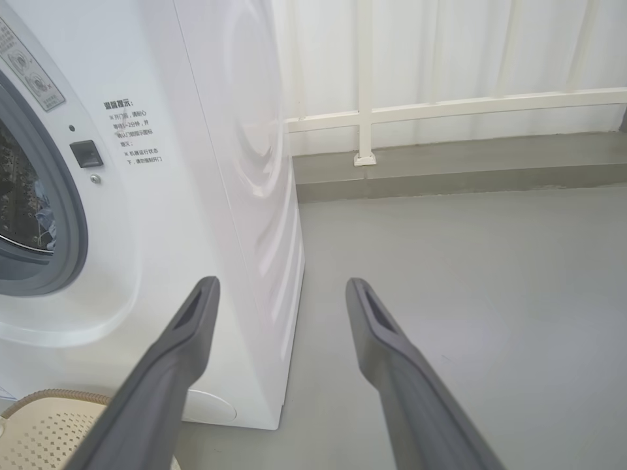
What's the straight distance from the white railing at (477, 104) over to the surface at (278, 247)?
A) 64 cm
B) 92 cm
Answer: B
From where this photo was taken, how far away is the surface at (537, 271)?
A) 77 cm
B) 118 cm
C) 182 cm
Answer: A
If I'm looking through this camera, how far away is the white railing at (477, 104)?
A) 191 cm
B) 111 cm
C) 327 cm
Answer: B
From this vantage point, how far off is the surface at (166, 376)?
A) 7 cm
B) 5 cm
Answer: A
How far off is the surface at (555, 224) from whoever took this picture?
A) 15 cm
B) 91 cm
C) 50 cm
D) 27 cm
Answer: B
